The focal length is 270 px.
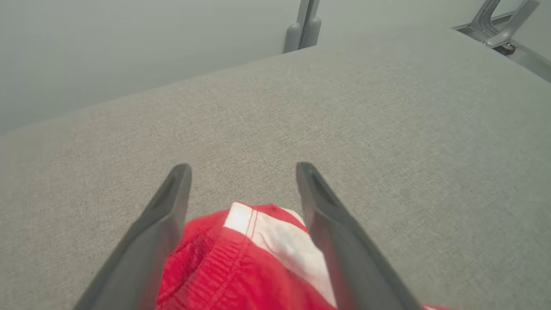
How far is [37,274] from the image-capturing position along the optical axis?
0.499ft

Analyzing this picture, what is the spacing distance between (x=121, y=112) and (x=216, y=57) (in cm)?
39.0

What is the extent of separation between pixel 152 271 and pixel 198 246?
0.240 ft

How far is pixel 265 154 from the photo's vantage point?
23.5 centimetres

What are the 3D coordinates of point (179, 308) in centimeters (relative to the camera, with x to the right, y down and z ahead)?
(-4.1, 6.6, 11.2)

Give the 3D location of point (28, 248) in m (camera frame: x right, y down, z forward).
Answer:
(-0.168, 0.064, 0.162)

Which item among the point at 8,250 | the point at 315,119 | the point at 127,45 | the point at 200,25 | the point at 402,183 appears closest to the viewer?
the point at 8,250

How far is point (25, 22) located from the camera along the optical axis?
1.174ft

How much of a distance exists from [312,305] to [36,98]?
1.937 ft

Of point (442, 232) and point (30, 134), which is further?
point (30, 134)

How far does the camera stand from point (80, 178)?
0.660 ft

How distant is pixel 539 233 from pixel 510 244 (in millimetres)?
36

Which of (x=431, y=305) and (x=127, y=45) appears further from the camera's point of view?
(x=127, y=45)

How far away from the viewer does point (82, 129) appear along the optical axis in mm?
242

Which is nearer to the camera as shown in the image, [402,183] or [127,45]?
[402,183]

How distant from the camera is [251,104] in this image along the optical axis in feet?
0.914

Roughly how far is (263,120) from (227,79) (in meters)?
0.092

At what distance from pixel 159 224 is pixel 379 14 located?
935mm

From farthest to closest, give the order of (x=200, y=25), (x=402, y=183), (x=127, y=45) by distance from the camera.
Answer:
(x=200, y=25) → (x=127, y=45) → (x=402, y=183)

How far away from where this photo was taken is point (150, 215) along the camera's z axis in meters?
0.077

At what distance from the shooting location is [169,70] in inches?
22.14

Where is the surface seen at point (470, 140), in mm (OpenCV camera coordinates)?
(193, -14, 280)

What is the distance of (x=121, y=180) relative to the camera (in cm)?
20.3
